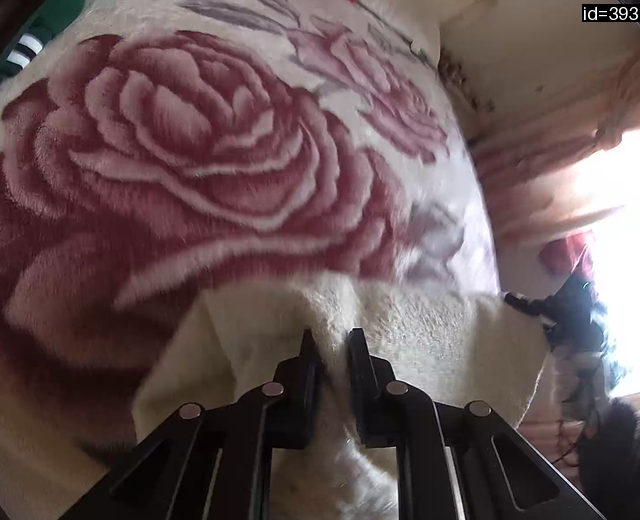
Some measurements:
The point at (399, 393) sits seven centimetres from the camera.
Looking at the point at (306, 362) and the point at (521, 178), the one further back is the point at (521, 178).
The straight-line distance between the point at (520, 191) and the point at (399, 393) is one hundred fifty-two centimetres.
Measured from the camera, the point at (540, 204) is one hundred four centimetres away.
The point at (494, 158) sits one hundred twenty-seven centimetres from the camera.
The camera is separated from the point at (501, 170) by one hundred twenty-two centimetres.
